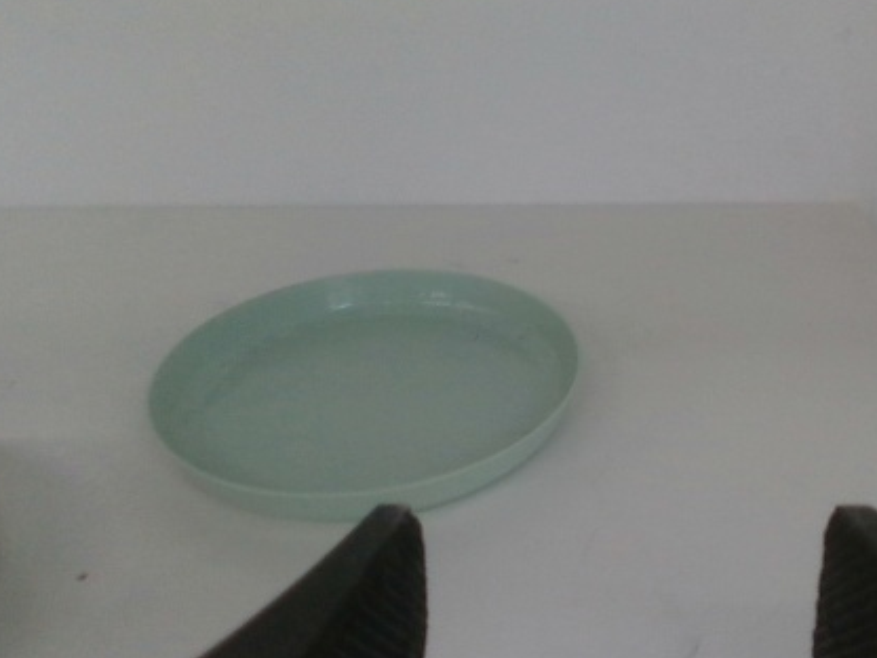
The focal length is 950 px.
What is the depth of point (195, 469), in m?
0.37
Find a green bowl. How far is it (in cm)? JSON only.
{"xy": [363, 391], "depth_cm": 44.7}
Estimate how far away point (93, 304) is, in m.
0.52
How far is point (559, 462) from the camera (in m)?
0.40
